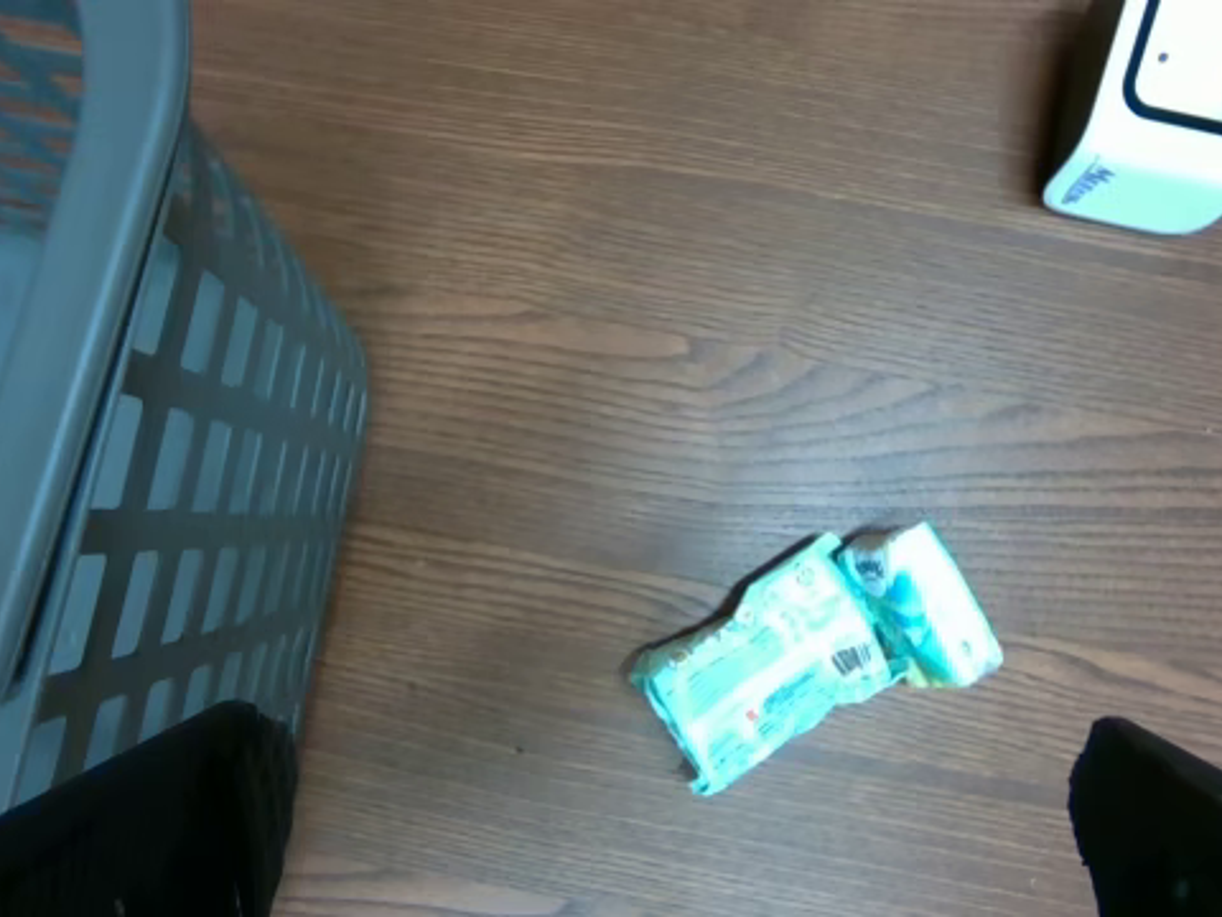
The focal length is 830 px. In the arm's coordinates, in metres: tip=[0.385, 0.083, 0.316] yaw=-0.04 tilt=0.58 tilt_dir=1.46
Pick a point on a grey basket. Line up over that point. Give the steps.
Grey basket: at (115, 365)
Where the gripper would land: (641, 603)
Gap right in the picture ≈ -0.103 m
Gap up in the picture ≈ 0.058 m
Picture right, in the arm's axes = (cos(yaw), sin(yaw)) = (cos(-0.04), sin(-0.04)) = (0.999, -0.040)
Picture up, in the arm's axes = (-sin(yaw), cos(yaw)) = (0.040, 0.999)
Move = gap right × picture right + gap up × picture up = -0.103 × (0.999, -0.040) + 0.058 × (0.040, 0.999) = (-0.101, 0.062) m
New position = tip + move = (0.385, 0.083) + (-0.101, 0.062) = (0.284, 0.145) m
Distance to move = √((-0.101)² + 0.062²) = 0.119 m
Lined up to begin with (within 0.02 m)? 0.119 ≥ 0.02, so no
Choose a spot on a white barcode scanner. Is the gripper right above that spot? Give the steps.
White barcode scanner: at (1185, 87)
Where the gripper would land: (641, 603)
Gap right in the picture ≈ 0.246 m
Gap up in the picture ≈ 0.239 m
Picture right, in the arm's axes = (cos(yaw), sin(yaw)) = (cos(-0.04), sin(-0.04)) = (0.999, -0.040)
Picture up, in the arm's axes = (-sin(yaw), cos(yaw)) = (0.040, 0.999)
Move = gap right × picture right + gap up × picture up = 0.246 × (0.999, -0.040) + 0.239 × (0.040, 0.999) = (0.255, 0.229) m
New position = tip + move = (0.385, 0.083) + (0.255, 0.229) = (0.640, 0.312) m
Distance to move = √(0.255² + 0.229²) = 0.343 m
Lined up (within 0.02 m)? 0.343 ≥ 0.02, so no
